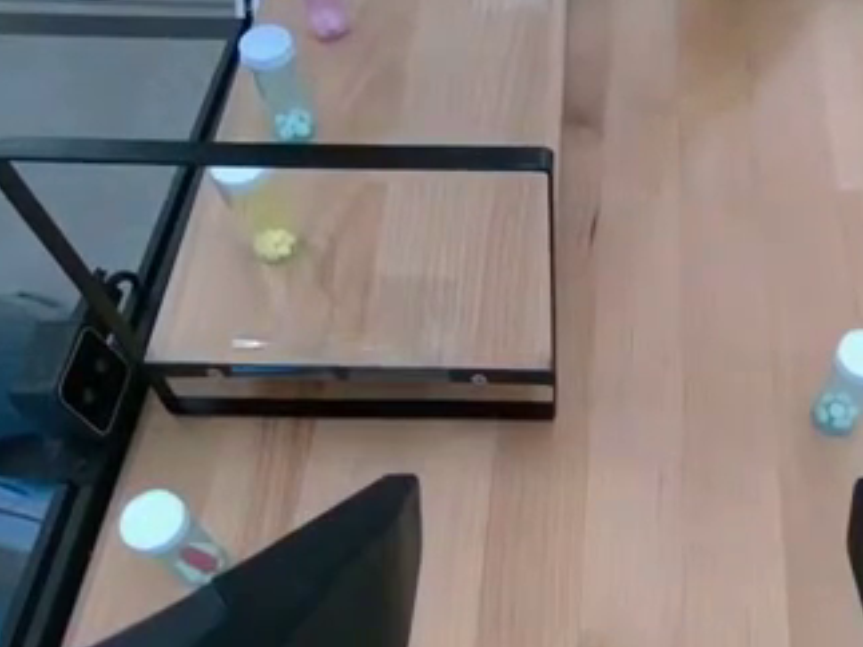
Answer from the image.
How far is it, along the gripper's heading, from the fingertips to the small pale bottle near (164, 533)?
21.3 cm
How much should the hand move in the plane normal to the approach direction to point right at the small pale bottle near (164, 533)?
17.3 cm to the left, 12.9 cm down
